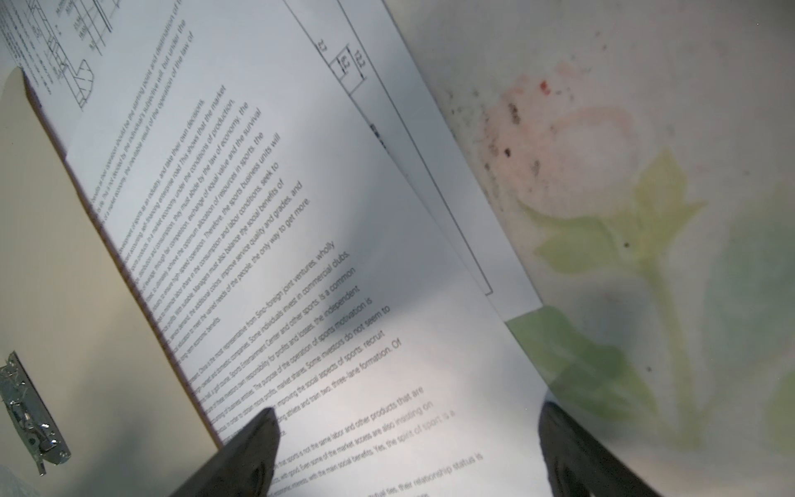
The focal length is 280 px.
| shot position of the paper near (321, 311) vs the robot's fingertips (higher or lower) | higher |
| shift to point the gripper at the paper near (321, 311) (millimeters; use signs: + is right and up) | [-34, 14] |
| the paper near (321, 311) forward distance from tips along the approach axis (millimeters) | 37 |
